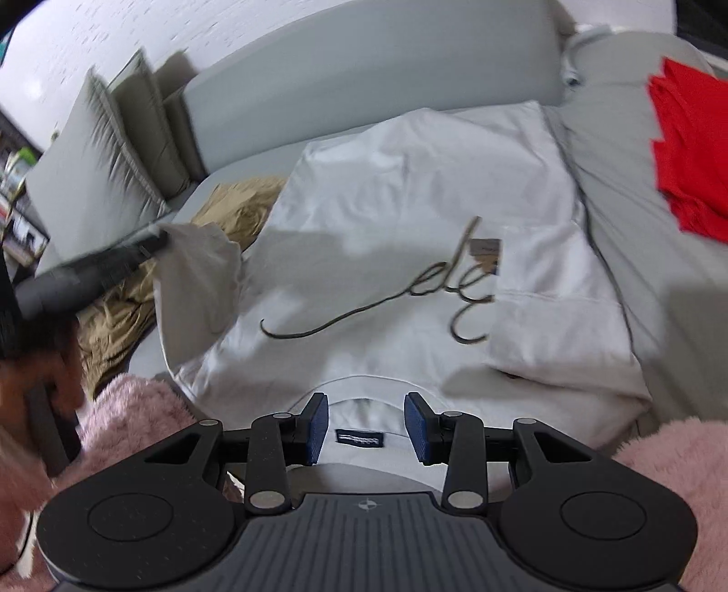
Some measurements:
How far back from the lens is the tan garment at x=237, y=210? Reply in plain English.

Looks like 0.486 m.

i need the depth for the point at x=289, y=370
Reply in plain English.

0.299 m, roughly.

which one is more distant the point at x=208, y=160 or the white T-shirt at x=387, y=219
Reply in plain English.

It would be the point at x=208, y=160.

For this image, determine the depth of the point at x=427, y=152. Reply in plain English.

0.447 m.

